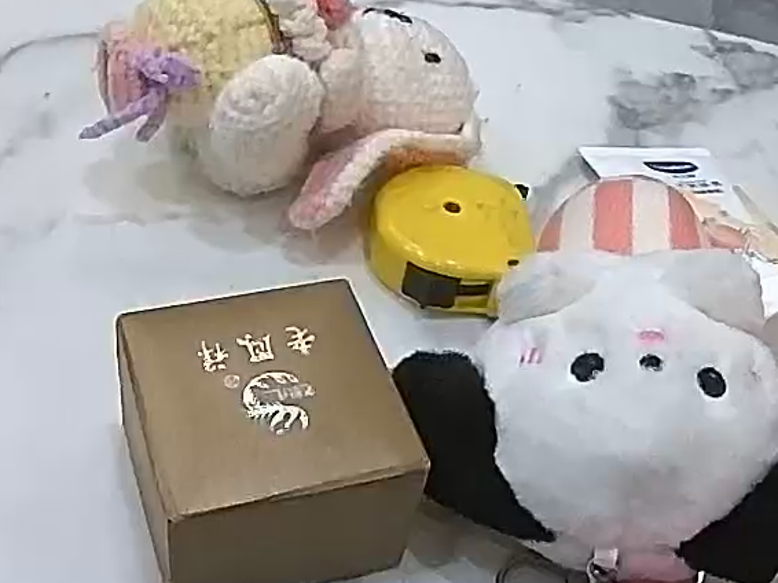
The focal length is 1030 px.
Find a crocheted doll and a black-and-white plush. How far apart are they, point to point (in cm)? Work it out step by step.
Crocheted doll: at (287, 77), depth ≈ 27.1 cm
Black-and-white plush: at (631, 435), depth ≈ 21.1 cm
Difference in the image plane ≈ 12.8 cm
Depth difference = 27.1 − 21.1 = 6.0 cm
Straight-line distance = √(difference in the image plane² + depth difference²) = √(12.8² + 6.0²) = 14.1 cm
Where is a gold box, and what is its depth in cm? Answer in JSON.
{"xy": [267, 435], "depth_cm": 20.7}
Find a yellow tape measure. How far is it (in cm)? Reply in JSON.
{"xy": [446, 235], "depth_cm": 30.2}
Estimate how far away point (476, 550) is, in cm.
25.2
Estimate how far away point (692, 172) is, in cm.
37.3
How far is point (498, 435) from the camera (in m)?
0.222
